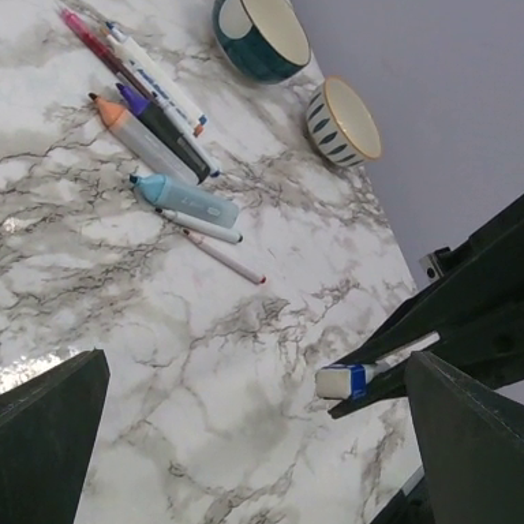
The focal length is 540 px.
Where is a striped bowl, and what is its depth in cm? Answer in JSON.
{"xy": [344, 133], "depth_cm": 60.5}
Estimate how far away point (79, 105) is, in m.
0.389
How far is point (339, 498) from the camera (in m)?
0.445
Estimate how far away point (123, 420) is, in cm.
32.2
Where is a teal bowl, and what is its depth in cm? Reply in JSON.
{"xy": [262, 37], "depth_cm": 51.6}
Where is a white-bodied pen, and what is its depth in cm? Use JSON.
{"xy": [188, 221], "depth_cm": 42.3}
